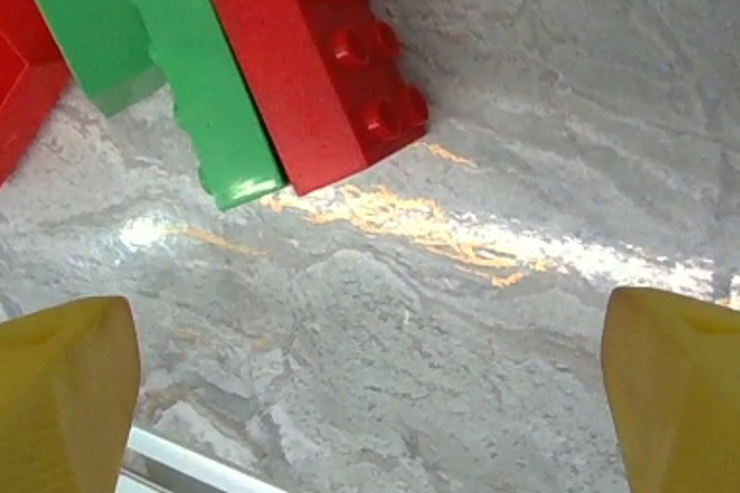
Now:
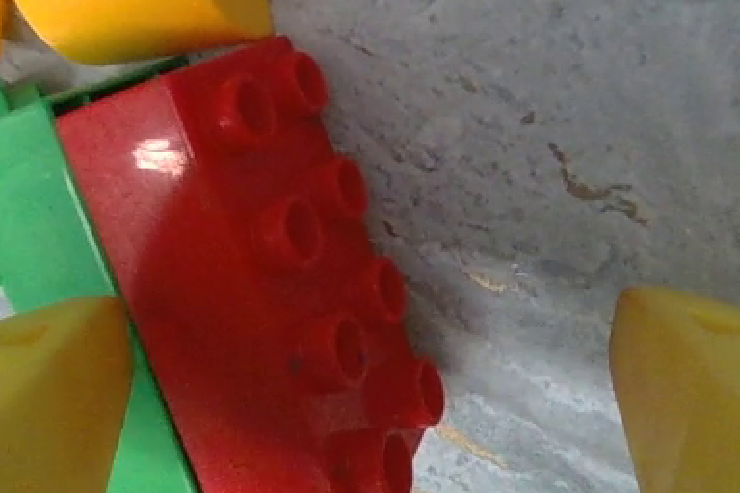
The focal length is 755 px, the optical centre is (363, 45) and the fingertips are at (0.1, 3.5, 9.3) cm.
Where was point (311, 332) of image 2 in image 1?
[333, 34]
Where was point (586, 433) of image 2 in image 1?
[522, 128]
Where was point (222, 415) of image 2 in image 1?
[285, 96]
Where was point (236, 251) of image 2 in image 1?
out of view
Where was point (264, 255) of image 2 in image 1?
out of view
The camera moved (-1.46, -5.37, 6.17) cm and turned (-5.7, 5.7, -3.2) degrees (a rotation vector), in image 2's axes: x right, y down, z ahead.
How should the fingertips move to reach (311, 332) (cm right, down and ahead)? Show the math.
Match in image 1: (333, 34)
Lens distortion: small
Corrected for the turn = (333, 34) rotated by (5.7, -5.7, 3.2) degrees = (260, -46)
Disparity in y = -46 - 332 = -378 px
Pixels from centre = -46 - 45 = -91 px
Depth = (focal length * move down - pixels from centre * move ahead) / disparity = (755 * (-5.37) - (-91) * 6.17) / (-378) = (-4054.35 - (-561.47)) / (-378) = -3492.88 / (-378) = 9.2 cm
Right of the camera = (x - centre x) * depth / focal length = (311 - 363) * 9.2 / 755 = -0.6 cm
Down from the camera = (y - centre y) * depth / focal length = (332 - 45) * 9.2 / 755 = 3.5 cm
From the fingertips = (right, down, depth) - fingertips = (-0.6, 3.5, 9.2) - (0.1, 3.5, 9.3) = (-0.7, 0.0, -0.1) cm
Would closing now pinch that exact spot? yes
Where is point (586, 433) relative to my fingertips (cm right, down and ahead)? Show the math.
Match in image 1: (522, 128)
Lens distortion: small
Corrected for the turn = (522, 128) rotated by (5.7, -5.7, 3.2) degrees = (441, 58)
Disparity in y = 58 - 433 = -375 px
Pixels from centre = 58 - 45 = 13 px
Depth = (focal length * move down - pixels from centre * move ahead) / disparity = (755 * (-5.37) - 13 * 6.17) / (-375) = (-4054.35 - 80.21) / (-375) = -4134.56 / (-375) = 11.0 cm
Right of the camera = (x - centre x) * depth / focal length = (586 - 363) * 11.0 / 755 = 3.2 cm
Down from the camera = (y - centre y) * depth / focal length = (433 - 45) * 11.0 / 755 = 5.7 cm
From the fingertips = (right, down, depth) - fingertips = (3.2, 5.7, 11.0) - (0.1, 3.5, 9.3) = (3.1, 2.2, 1.7) cm
Would closing now pinch that exact spot? no
